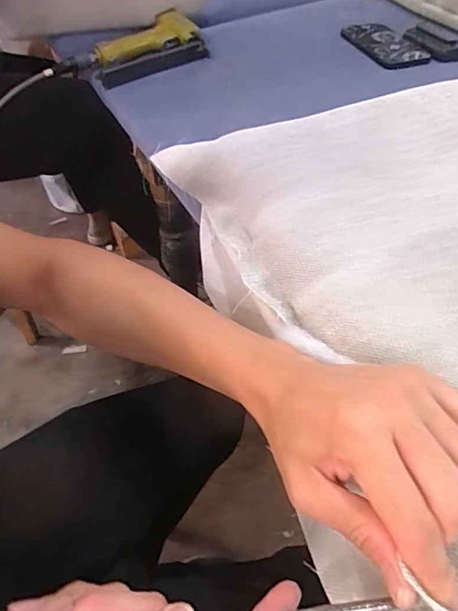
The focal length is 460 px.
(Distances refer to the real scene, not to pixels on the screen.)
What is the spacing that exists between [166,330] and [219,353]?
5.3 centimetres

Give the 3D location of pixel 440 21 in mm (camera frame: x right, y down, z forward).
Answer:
(368, -493, 781)

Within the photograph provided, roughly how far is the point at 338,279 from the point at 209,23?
731 mm

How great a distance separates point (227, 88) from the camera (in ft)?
2.295

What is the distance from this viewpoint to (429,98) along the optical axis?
491 millimetres

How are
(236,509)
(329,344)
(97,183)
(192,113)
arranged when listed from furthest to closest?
(236,509) > (97,183) > (192,113) > (329,344)

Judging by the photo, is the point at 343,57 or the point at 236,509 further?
the point at 236,509

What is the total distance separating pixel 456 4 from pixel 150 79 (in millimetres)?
523

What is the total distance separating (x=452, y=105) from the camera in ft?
1.573

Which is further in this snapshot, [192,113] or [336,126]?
[192,113]

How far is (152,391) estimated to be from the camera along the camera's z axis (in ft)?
2.114

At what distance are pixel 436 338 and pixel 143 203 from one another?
64.5 centimetres

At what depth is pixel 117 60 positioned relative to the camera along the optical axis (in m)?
0.713

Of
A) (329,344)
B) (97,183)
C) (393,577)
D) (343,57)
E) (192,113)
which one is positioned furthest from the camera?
(97,183)

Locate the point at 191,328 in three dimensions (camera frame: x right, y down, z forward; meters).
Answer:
(-0.027, 0.017, 0.339)

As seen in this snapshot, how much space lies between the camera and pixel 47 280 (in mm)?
399

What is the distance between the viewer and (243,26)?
837 millimetres

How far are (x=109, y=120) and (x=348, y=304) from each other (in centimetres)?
58.3

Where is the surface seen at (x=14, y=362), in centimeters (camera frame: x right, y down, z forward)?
(-60.8, 16.0, 132.0)

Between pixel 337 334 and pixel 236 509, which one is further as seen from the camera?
pixel 236 509

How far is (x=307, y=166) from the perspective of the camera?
16.65 inches

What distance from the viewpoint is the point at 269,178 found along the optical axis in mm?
421

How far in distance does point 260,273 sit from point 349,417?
18.7 cm
